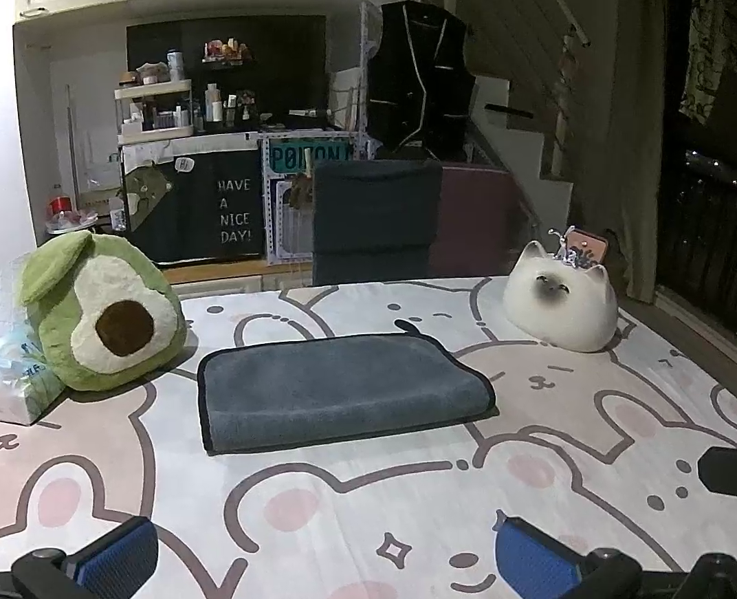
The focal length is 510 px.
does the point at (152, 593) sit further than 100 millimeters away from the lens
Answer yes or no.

yes

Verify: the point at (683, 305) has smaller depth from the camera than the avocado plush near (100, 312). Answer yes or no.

no

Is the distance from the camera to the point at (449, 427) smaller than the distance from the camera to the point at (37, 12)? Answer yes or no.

yes

